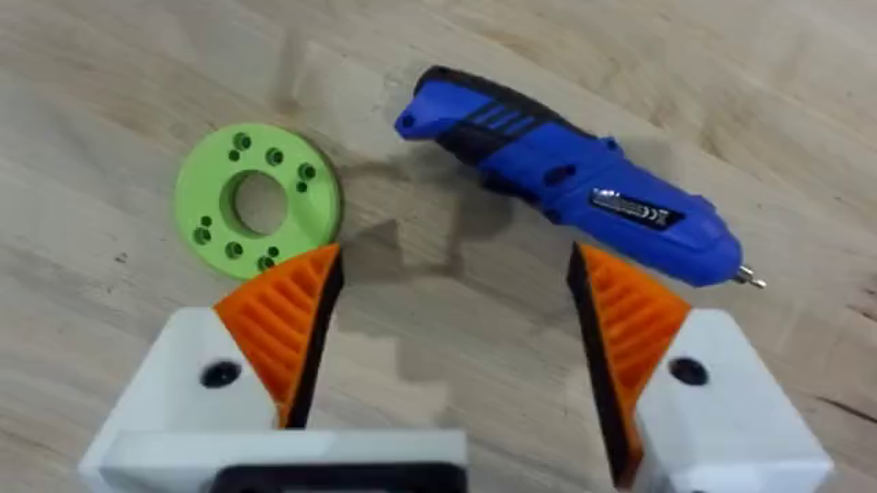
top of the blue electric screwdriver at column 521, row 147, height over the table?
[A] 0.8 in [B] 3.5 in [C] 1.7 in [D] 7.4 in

C

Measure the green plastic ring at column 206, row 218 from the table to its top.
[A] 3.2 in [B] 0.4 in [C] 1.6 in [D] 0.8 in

D

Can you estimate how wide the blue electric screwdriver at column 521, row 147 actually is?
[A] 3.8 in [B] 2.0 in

B

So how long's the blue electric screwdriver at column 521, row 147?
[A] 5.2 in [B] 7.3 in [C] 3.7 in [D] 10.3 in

B

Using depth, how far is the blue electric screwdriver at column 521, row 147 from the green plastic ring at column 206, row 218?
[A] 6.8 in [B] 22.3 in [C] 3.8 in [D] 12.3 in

A

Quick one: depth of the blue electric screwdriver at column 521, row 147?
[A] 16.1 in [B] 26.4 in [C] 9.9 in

C

